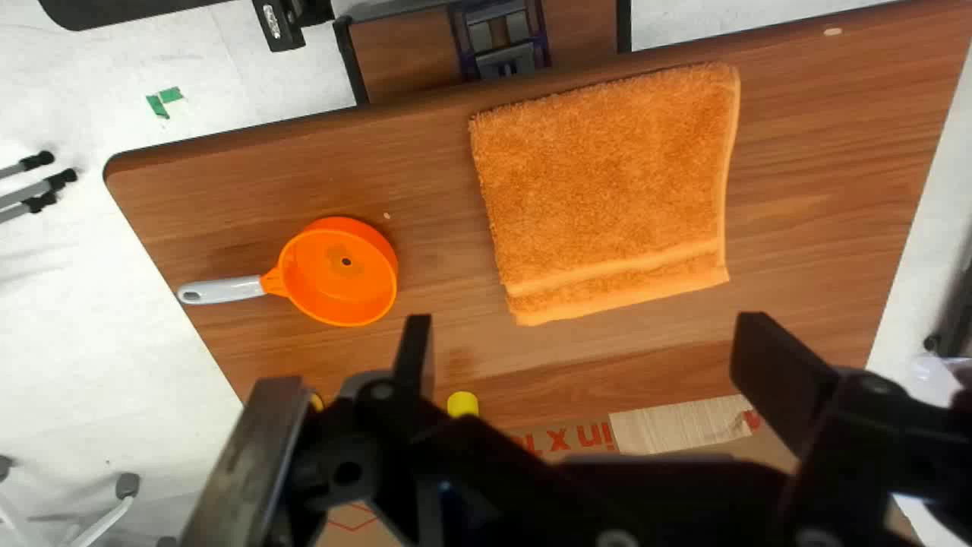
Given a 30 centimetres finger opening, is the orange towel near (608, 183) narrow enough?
yes
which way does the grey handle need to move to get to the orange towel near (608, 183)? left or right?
right
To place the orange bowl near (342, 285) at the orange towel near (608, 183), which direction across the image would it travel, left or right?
right
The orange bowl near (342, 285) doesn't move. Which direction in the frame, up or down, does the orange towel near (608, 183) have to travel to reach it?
down
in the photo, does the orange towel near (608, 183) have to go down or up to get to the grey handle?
down
